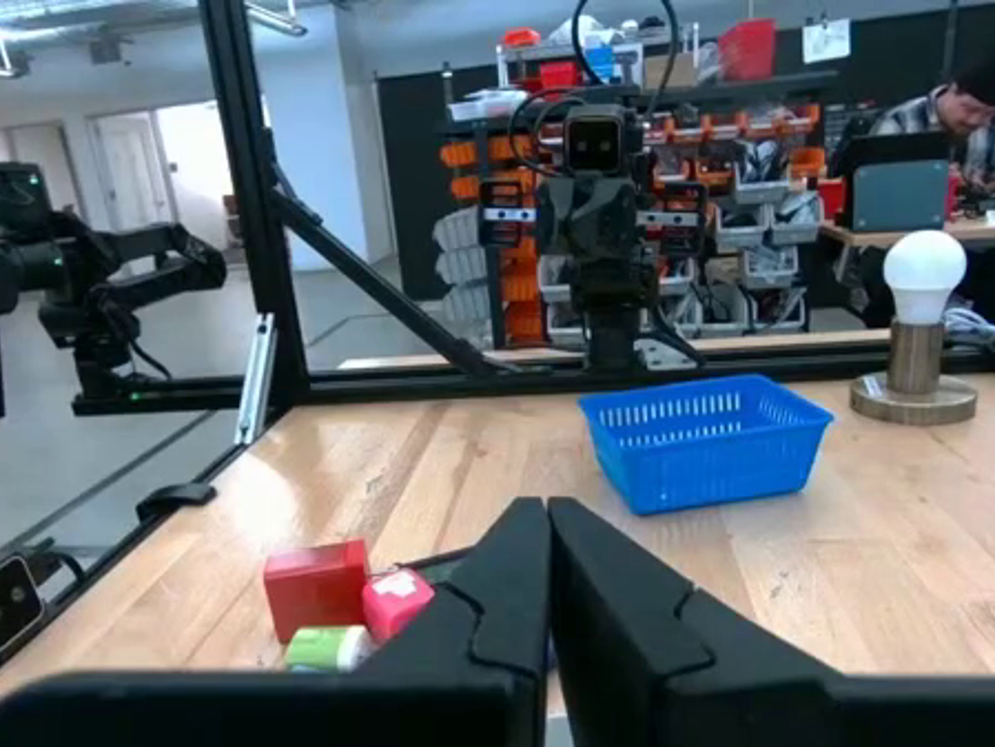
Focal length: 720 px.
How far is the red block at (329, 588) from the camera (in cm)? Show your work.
True span ≈ 5.3 cm
Opposite edges: (268, 602), (365, 580)
Apparent span = √((365 - 268)² + (602 - 580)²) = 99 px
Distance from the camera = focal length × true span / apparent span = 720 × 5.3 / 99 = 38.5 cm
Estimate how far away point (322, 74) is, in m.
4.41
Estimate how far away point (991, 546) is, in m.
0.42
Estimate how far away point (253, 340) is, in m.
0.77
